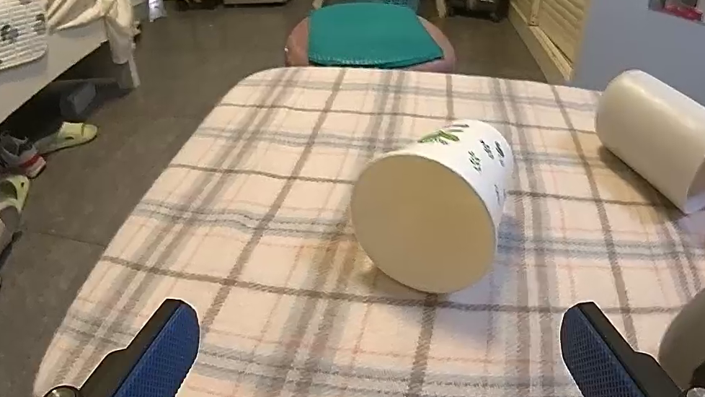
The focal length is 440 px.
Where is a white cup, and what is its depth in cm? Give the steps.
Location: (424, 203)
Edge pixels: (354, 185), (501, 217)
Apparent size = sqrt((501 - 354)**2 + (217 - 185)**2) = 150 px
Actual size ~ 6.7 cm
Depth = focal length * actual size / apparent size = 440 * 6.7 / 150 = 19.7 cm
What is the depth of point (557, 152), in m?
0.317
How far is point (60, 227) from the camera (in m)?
0.932
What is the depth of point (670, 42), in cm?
119.6
